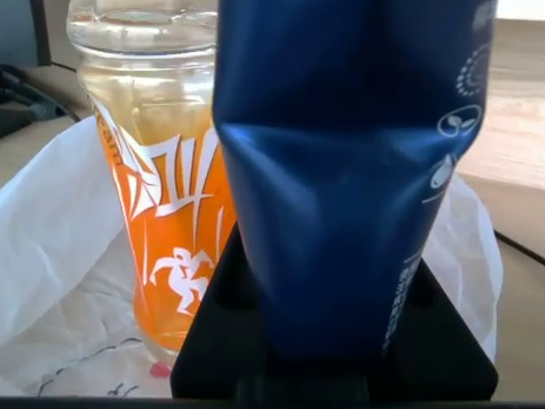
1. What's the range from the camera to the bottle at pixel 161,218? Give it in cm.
16 cm
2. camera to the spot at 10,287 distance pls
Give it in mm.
194 mm
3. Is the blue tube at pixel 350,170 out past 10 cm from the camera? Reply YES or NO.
NO
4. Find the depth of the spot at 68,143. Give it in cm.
21 cm
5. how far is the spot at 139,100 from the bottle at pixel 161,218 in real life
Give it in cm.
5 cm
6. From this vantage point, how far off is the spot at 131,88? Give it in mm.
134 mm
